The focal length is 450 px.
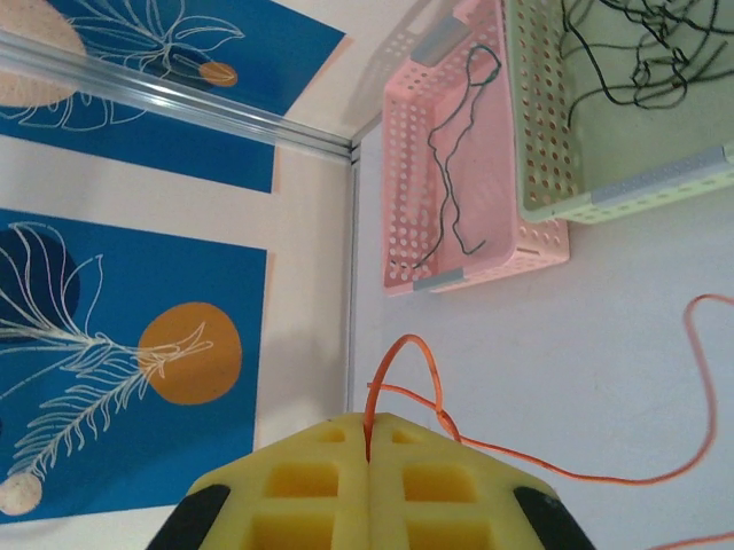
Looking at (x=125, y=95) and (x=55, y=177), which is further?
(x=125, y=95)

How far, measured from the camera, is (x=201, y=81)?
2.424 ft

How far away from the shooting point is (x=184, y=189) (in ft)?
2.484

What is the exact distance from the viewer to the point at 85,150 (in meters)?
0.691

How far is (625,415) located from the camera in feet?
1.156

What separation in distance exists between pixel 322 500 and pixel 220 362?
0.720m

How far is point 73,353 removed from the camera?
25.03 inches

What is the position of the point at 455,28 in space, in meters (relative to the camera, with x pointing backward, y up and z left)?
(-0.494, 0.273, -0.101)

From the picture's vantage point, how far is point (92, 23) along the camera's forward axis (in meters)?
0.618

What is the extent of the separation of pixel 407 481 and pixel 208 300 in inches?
28.44

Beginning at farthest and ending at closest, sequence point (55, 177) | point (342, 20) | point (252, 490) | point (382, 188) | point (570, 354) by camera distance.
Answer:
point (55, 177)
point (342, 20)
point (382, 188)
point (570, 354)
point (252, 490)

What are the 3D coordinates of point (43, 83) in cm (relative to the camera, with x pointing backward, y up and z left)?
(-67.8, 29.2, 48.9)

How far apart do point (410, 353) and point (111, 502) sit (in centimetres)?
46.7

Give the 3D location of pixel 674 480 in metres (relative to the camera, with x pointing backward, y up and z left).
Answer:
(-0.316, -0.146, -0.220)

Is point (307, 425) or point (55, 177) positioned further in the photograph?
point (307, 425)

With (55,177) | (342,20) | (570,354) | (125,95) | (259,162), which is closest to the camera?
(570,354)

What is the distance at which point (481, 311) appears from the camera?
1.655ft

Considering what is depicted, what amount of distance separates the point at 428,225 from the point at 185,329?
42.0 centimetres

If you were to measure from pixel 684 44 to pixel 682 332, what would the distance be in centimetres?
22.3

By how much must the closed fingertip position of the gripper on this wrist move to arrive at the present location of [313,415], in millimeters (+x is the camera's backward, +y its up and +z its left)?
(-706, -216, 92)

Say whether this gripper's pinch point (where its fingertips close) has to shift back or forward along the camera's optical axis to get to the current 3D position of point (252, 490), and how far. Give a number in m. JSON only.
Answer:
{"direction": "back", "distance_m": 0.031}

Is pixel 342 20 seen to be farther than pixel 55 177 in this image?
No

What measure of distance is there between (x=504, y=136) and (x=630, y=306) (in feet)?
0.776

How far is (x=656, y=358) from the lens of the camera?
338mm

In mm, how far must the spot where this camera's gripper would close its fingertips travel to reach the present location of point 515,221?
312

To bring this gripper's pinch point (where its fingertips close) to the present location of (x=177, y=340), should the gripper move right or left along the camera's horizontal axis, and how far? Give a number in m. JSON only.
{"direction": "left", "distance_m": 0.297}

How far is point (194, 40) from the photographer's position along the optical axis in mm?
645
